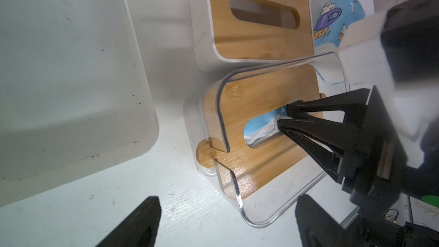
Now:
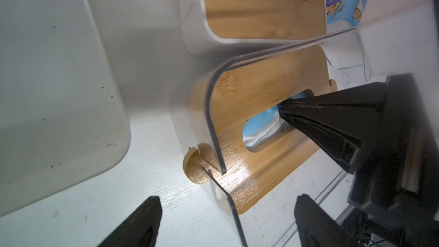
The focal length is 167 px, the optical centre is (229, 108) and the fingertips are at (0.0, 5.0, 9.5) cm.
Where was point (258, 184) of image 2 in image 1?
[257, 176]
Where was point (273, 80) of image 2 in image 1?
[270, 90]
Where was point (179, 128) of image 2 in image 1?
[190, 130]
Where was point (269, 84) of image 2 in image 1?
[266, 93]
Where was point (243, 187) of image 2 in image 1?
[244, 176]
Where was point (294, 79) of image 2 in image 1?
[288, 91]
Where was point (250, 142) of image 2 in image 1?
[249, 140]
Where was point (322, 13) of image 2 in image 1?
[309, 39]
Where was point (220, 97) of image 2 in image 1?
[226, 101]
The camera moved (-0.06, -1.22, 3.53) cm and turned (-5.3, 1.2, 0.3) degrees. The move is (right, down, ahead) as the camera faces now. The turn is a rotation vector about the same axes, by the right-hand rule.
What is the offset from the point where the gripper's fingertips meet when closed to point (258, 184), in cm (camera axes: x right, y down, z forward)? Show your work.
Same point in image 1: (257, 176)
Lens distortion: small
Corrected for the turn = (257, 176) rotated by (5.3, -1.2, -0.3) degrees = (253, 158)
Shift in y = 158 - 184 = -26 px
Pixels from centre = 158 - 108 = 50 px
Depth = (focal length * move down - pixels from centre * move ahead) / shift = (167 * (-1.22) - 50 * 3.53) / (-26) = (-203.74 - 176.5) / (-26) = -380.24 / (-26) = 14.6 cm
Right of the camera: about 2.6 cm
Down from the camera: about 6.2 cm
From the fingertips = (right, down, depth) - fingertips = (2.6, 6.2, 14.6) - (0.0, 5.0, 9.5) = (2.6, 1.2, 5.1) cm
Between the fingers? no
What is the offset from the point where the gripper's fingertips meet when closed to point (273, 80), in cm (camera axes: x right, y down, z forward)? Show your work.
Same point in image 1: (270, 90)
Lens distortion: small
Corrected for the turn = (270, 90) rotated by (5.3, -1.2, -0.3) degrees = (267, 74)
Shift in x = 267 - 273 = -6 px, too small to triangulate
Depth: about 13.6 cm
Right of the camera = (x - centre x) * depth / focal length = (273 - 229) * 13.6 / 167 = 3.6 cm
Down from the camera = (y - centre y) * depth / focal length = (80 - 108) * 13.6 / 167 = -2.3 cm
From the fingertips = (right, down, depth) - fingertips = (3.6, -2.3, 13.6) - (0.0, 5.0, 9.5) = (3.6, -7.3, 4.1) cm
Between the fingers? no
